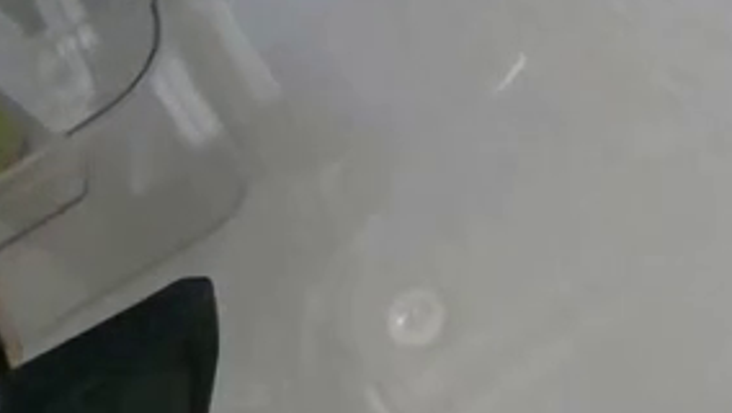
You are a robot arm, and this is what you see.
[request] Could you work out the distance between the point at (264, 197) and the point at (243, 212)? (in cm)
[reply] 1.2
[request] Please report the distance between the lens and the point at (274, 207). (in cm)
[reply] 38.1
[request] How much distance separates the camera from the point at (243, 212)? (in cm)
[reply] 38.6
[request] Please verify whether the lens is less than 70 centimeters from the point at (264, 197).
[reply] yep
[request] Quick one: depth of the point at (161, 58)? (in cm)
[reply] 44.3
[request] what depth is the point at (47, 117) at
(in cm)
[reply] 44.7
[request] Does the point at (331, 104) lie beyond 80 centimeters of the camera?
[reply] nope
